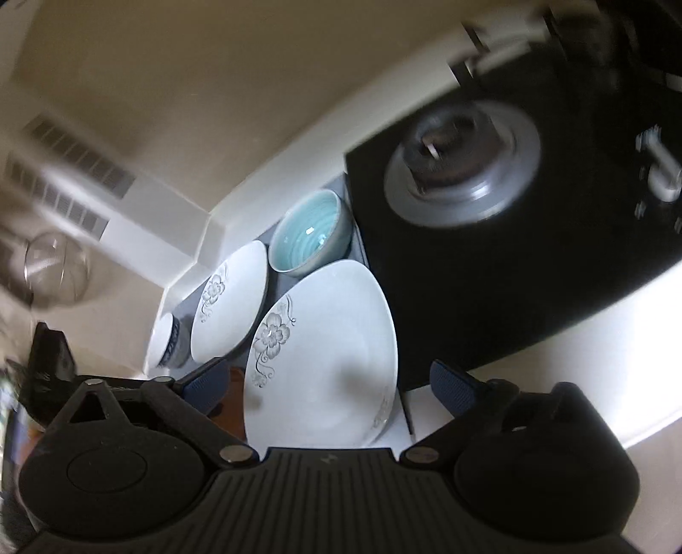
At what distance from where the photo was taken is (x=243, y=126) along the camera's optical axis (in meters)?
0.55

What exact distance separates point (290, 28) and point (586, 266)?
53.1 centimetres

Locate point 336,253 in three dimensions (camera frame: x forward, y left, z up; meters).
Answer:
(0.372, -0.010, 0.034)

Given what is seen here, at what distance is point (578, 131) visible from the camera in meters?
0.24

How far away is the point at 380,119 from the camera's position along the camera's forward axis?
503 millimetres

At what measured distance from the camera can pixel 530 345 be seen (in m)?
0.21

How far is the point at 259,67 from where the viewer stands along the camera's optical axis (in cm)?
45.6

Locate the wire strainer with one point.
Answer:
(58, 273)

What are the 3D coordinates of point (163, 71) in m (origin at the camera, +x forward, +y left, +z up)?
(0.432, 0.304, 0.388)

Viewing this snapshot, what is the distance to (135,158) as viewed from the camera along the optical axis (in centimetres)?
57.1

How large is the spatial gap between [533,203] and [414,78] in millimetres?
359

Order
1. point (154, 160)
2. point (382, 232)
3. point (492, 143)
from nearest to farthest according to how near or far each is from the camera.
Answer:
point (492, 143) → point (382, 232) → point (154, 160)

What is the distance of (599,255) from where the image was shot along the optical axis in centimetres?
18.7

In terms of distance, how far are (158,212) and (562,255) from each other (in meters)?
0.70

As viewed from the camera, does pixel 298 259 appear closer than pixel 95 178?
Yes

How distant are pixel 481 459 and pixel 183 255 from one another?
0.68m

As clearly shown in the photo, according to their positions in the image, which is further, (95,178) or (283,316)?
(95,178)

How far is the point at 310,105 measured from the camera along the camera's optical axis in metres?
0.53
